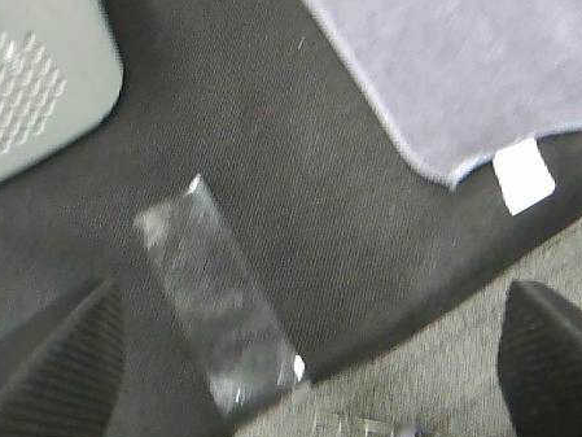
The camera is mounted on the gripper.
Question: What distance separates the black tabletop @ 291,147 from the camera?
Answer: ~15.4 in.

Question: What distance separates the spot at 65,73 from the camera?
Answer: ~13.5 in.

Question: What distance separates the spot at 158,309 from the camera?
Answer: ~14.1 in.

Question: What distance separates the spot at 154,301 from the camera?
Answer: ~14.2 in.

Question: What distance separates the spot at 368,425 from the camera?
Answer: ~44.1 in.

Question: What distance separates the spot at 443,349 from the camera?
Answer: ~45.4 in.

